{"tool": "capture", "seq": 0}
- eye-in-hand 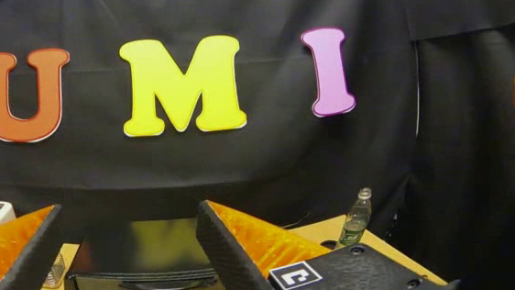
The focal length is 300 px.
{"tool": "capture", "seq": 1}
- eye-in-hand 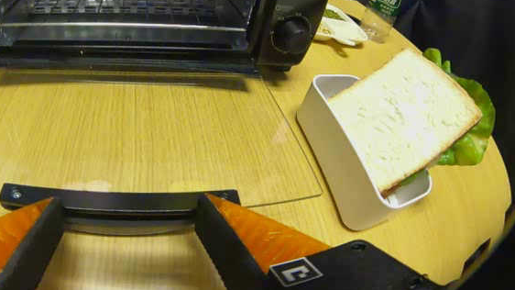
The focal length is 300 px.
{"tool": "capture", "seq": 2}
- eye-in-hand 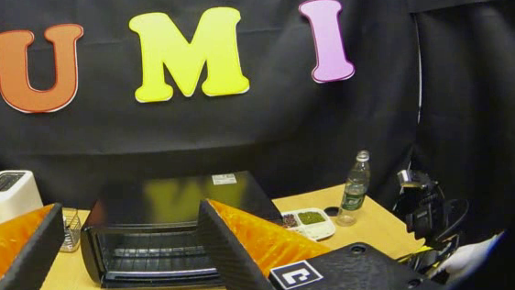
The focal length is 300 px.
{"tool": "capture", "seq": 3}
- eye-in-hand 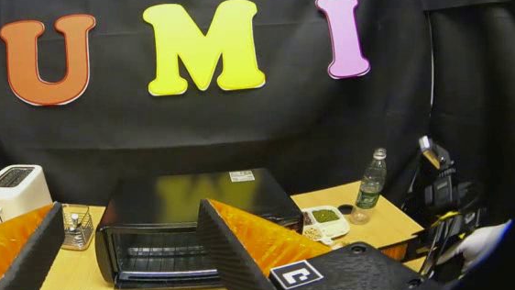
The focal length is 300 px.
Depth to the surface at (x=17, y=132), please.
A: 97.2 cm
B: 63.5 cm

B

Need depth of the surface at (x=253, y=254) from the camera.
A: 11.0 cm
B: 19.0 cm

A

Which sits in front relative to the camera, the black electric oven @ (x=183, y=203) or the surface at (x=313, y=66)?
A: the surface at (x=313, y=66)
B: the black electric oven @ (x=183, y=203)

B

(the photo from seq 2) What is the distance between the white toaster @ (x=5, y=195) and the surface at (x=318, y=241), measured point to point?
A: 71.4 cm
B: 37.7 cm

A

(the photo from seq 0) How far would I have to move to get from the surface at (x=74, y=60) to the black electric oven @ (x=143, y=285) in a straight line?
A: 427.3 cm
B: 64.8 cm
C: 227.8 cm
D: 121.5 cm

B

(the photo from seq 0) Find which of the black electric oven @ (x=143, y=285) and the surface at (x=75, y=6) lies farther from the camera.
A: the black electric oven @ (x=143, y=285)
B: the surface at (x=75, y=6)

B

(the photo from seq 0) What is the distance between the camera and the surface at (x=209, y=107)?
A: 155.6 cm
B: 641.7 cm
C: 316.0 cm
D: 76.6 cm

D

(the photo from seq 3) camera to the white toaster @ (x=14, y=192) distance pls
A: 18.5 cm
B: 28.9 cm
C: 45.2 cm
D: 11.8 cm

C

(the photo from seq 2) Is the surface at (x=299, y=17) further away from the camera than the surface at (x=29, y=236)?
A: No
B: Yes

B

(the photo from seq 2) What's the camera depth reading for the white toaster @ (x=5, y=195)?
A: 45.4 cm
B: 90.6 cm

A

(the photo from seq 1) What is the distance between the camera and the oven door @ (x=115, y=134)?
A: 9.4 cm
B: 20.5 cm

B

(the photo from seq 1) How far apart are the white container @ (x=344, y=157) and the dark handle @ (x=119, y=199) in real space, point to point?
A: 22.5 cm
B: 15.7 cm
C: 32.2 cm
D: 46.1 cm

B

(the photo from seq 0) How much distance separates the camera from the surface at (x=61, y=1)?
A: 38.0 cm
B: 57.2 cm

B

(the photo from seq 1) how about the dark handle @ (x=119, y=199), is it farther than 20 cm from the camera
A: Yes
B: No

B

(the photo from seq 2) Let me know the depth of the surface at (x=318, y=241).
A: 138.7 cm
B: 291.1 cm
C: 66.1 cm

C

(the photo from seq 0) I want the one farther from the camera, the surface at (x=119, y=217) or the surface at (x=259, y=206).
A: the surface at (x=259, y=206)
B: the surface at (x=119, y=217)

A

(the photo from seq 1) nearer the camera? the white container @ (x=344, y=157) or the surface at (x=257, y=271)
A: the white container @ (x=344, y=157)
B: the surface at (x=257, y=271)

B

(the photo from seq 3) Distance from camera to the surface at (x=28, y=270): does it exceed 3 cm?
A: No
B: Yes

B

